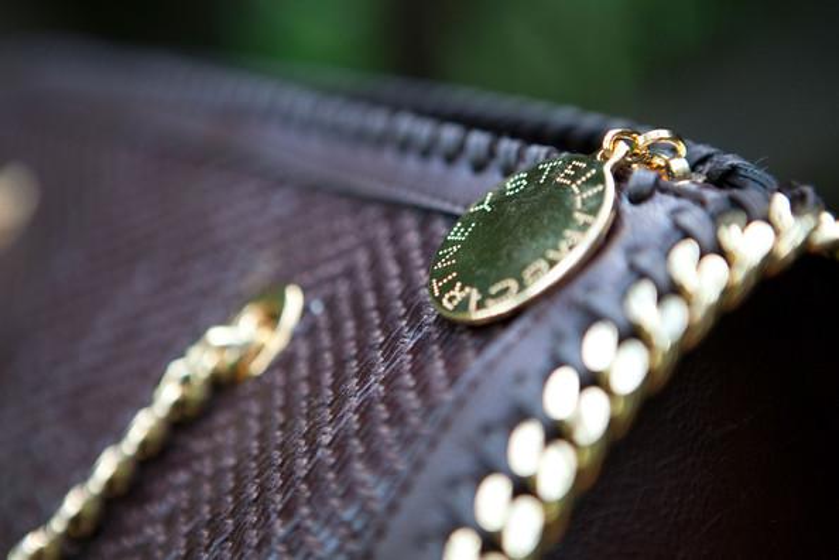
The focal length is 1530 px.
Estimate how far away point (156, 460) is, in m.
0.270
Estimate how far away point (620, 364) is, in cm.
19.9
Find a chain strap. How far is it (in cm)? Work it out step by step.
Location: (625, 381)
Opposite edges: (459, 559), (786, 198)
Size in the image = sqrt((786 - 459)^2 + (559 - 198)^2) = 487 px
Actual size ≈ 6.3 cm
Depth = focal length * actual size / size in the image = 1530 * 6.3 / 487 = 19.8 cm
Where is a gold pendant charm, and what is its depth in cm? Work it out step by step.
Location: (538, 226)
Opposite edges: (434, 303), (671, 133)
Size in the image = sqrt((671 - 434)^2 + (303 - 133)^2) = 292 px
Actual size ≈ 4.1 cm
Depth = focal length * actual size / size in the image = 1530 * 4.1 / 292 = 21.5 cm
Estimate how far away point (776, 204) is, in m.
0.211
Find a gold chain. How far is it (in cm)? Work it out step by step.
Location: (649, 152)
Opposite edges: (603, 140), (687, 160)
Size in the image = sqrt((687 - 603)^2 + (160 - 140)^2) = 86 px
Actual size ≈ 1.3 cm
Depth = focal length * actual size / size in the image = 1530 * 1.3 / 86 = 23.1 cm
